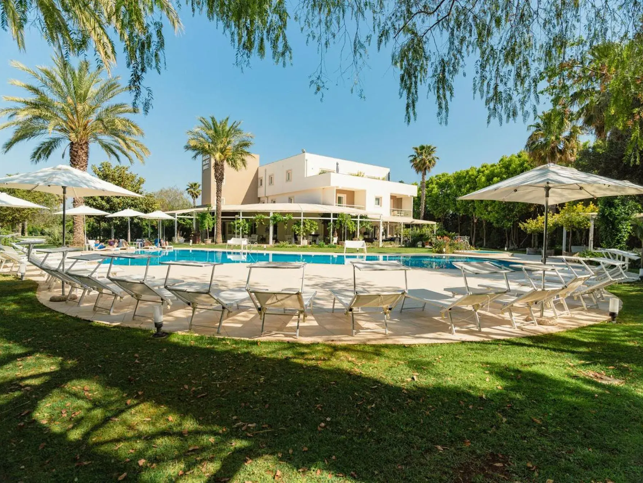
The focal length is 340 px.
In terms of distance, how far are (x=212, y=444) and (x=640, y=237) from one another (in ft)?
57.5

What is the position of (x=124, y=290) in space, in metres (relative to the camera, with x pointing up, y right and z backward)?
(-0.82, -3.31, -5.77)

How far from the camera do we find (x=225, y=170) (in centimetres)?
3875

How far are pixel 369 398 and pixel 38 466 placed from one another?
2.47 metres

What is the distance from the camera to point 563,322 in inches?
238

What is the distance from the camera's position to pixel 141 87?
3.37 meters

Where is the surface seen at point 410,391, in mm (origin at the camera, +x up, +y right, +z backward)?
(-1438, 849, -3311)

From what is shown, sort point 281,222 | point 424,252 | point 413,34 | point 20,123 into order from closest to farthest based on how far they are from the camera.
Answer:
point 413,34 → point 20,123 → point 424,252 → point 281,222

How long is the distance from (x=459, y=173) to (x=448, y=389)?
37.1 metres

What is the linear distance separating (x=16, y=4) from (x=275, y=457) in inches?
175

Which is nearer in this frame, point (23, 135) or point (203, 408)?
point (203, 408)

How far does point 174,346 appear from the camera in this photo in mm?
4376

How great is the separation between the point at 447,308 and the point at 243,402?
3467 millimetres

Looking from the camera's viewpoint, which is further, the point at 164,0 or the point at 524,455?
the point at 164,0

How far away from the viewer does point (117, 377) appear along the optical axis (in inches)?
136

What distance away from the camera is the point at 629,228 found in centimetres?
1747

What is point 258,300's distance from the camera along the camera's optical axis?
4.86 metres

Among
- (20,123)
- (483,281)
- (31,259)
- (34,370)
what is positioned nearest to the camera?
(34,370)

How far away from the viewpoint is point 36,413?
9.14 feet

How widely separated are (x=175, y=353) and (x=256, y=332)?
123 cm

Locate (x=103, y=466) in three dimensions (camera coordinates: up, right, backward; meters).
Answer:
(-1.46, -1.42, -2.23)

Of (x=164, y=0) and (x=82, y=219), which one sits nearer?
(x=164, y=0)

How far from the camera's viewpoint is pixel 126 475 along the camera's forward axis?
2149 millimetres
